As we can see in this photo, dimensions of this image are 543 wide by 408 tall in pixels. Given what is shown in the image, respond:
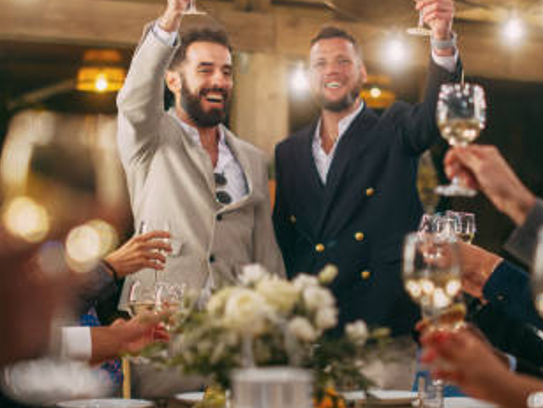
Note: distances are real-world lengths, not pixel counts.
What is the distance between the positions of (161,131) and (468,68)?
4554 millimetres

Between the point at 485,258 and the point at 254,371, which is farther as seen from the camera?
the point at 485,258

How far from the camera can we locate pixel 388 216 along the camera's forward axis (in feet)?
12.1

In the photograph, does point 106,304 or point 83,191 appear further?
point 106,304

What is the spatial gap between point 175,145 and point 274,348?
2.12 m

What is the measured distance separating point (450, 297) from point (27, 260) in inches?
38.3

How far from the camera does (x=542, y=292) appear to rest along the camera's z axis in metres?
1.37

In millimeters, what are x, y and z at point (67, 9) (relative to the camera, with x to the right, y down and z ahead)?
(-1231, -1171, 6461)

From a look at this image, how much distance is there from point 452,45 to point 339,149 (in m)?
0.62

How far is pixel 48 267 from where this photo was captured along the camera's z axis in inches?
33.3

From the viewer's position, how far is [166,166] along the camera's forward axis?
12.1ft

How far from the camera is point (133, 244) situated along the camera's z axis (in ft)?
10.1

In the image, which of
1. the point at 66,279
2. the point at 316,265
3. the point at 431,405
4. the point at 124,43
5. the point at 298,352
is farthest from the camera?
the point at 124,43

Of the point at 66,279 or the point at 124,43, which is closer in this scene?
the point at 66,279

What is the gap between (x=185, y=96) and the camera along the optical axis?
381 centimetres

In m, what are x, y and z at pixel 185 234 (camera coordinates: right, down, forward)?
(-0.29, 0.10, 3.63)

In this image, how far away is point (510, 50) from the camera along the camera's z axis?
808 cm

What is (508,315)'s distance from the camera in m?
2.91

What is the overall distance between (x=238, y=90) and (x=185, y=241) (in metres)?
3.38

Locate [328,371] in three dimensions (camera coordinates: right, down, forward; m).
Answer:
(0.09, 0.27, 1.72)

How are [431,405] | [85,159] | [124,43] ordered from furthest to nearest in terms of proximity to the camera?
[124,43] → [431,405] → [85,159]

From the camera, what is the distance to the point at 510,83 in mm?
9741

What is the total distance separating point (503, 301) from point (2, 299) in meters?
1.74
